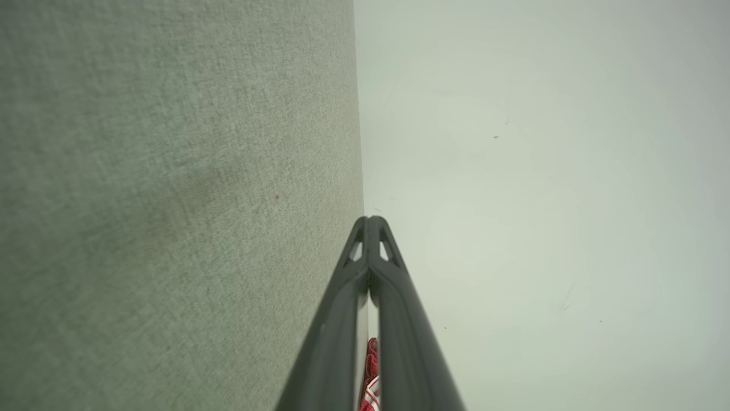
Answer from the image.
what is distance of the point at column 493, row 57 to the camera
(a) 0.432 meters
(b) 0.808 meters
a
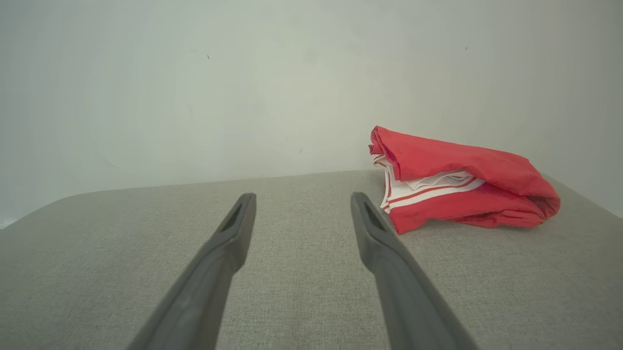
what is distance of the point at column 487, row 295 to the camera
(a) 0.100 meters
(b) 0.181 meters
b
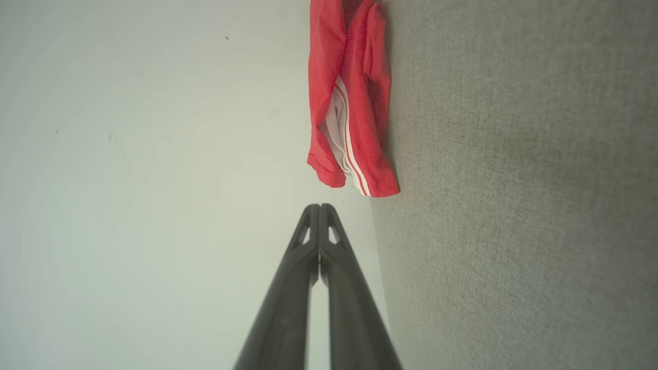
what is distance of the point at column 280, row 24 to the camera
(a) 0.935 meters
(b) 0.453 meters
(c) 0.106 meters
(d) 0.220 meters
b
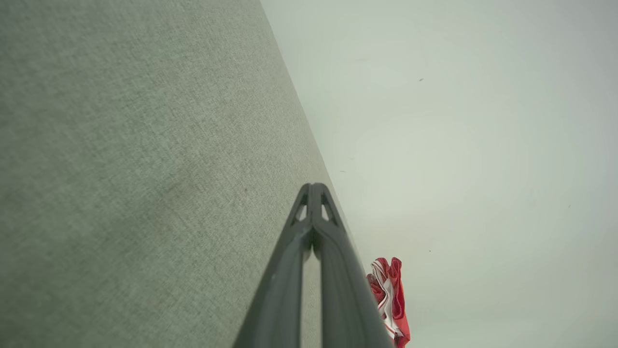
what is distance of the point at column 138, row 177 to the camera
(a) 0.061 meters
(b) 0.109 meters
b
